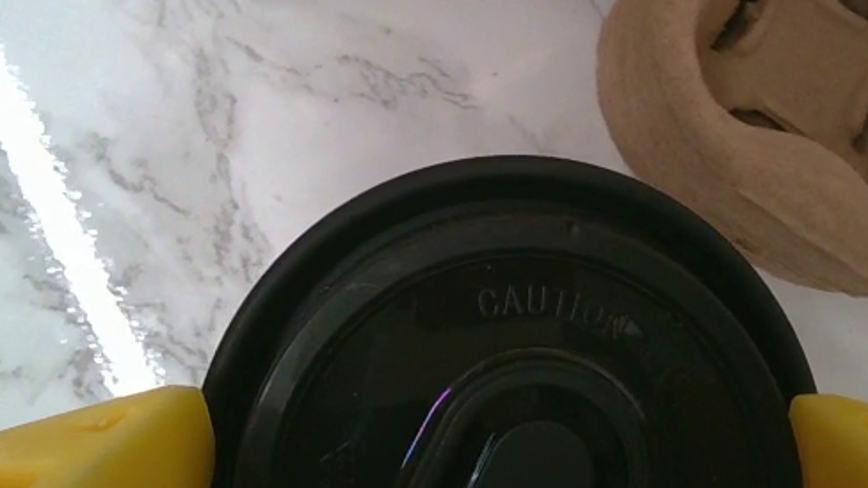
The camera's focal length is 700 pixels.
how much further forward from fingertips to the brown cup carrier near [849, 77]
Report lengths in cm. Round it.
About 11 cm along the axis.

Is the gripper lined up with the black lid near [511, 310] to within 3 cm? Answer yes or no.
Yes

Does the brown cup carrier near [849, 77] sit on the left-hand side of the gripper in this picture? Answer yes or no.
No

